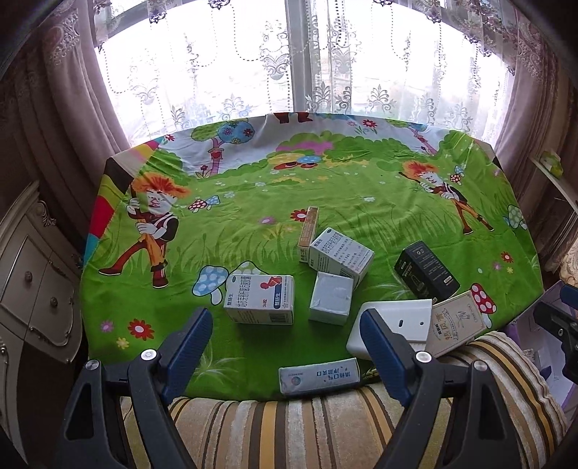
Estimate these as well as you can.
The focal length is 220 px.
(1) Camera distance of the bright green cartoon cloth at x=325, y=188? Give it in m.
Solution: About 0.402 metres.
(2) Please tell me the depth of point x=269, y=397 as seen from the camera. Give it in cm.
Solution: 18.6 centimetres, roughly.
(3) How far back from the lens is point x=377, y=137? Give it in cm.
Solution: That's 52.9 centimetres.
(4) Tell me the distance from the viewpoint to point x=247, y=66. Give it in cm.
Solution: I'd estimate 48.1 centimetres.
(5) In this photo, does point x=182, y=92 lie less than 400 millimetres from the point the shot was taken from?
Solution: nope
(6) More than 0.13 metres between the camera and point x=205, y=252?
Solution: yep
